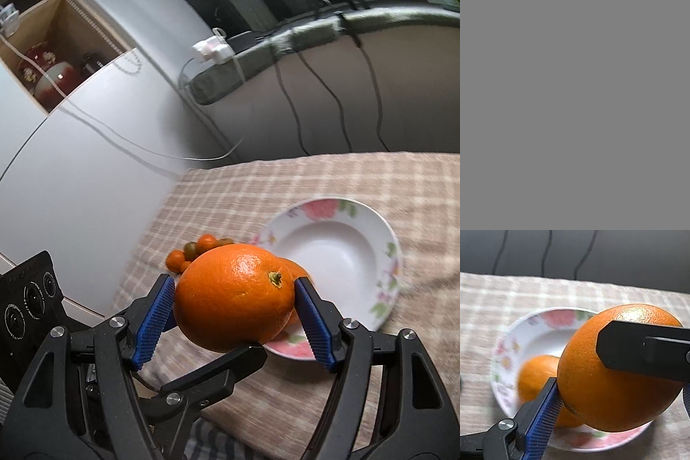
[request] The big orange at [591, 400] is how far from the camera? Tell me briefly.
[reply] Around 0.099 m.
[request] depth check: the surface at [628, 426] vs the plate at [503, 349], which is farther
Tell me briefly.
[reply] The plate at [503, 349], by depth.
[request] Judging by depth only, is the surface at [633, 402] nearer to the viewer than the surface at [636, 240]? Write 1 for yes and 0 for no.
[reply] 1
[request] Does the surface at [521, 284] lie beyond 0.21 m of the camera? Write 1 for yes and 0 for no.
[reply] 1
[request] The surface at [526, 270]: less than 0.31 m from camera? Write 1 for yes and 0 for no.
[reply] 0
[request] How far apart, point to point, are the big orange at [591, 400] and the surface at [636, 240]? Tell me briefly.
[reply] Approximately 0.469 m.
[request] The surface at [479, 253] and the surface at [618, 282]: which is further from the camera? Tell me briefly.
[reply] The surface at [618, 282], it's more distant.
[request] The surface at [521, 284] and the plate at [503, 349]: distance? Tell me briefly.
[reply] It's about 0.167 m.
